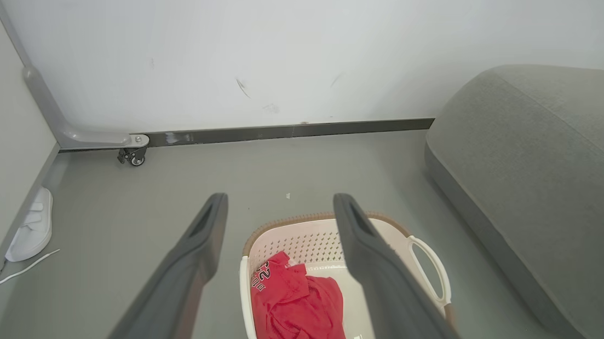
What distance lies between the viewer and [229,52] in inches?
23.95

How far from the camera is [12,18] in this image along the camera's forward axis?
43.7 centimetres

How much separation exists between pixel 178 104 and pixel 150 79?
8.8cm

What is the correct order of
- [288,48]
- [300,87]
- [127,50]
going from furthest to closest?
[300,87] → [288,48] → [127,50]

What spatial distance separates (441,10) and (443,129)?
0.983 ft

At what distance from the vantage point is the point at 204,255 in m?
0.08

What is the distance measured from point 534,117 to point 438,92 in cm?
42.6

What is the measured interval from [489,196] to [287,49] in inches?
21.32

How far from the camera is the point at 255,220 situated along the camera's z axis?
614mm

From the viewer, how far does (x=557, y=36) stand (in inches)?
32.79

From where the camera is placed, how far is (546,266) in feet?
1.55

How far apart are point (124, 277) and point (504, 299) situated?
75.7cm

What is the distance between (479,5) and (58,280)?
111.2cm

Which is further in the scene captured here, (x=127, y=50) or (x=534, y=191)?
(x=127, y=50)

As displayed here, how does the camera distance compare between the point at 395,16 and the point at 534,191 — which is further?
the point at 395,16

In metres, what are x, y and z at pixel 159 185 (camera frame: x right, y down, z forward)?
(-0.345, 0.039, 0.637)

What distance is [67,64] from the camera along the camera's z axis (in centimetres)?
52.3

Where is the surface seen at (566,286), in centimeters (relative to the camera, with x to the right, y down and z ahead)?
(42.7, 19.0, 44.3)

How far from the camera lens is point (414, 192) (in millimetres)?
755

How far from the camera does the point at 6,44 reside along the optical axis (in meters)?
0.43

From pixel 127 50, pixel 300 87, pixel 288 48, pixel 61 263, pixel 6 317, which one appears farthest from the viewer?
pixel 300 87

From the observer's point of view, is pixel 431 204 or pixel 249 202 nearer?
pixel 249 202

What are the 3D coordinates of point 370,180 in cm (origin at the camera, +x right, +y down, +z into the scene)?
(18.9, 3.1, 76.4)
